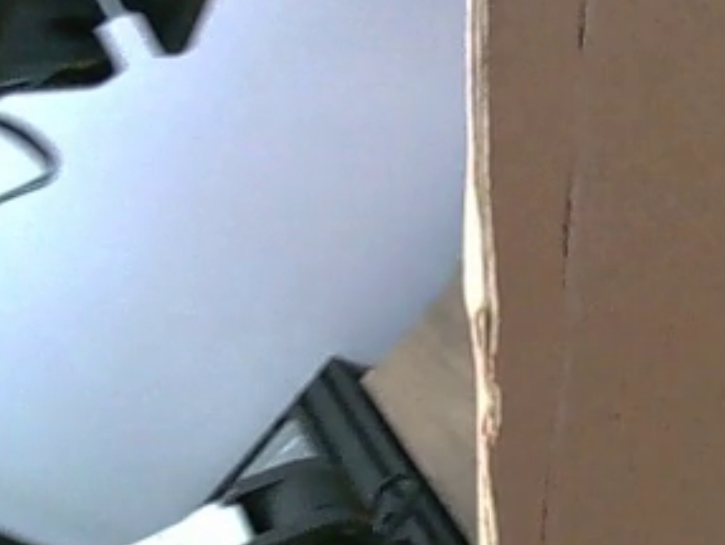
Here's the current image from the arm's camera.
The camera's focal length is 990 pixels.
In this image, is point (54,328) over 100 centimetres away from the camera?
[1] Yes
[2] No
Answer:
[2] No
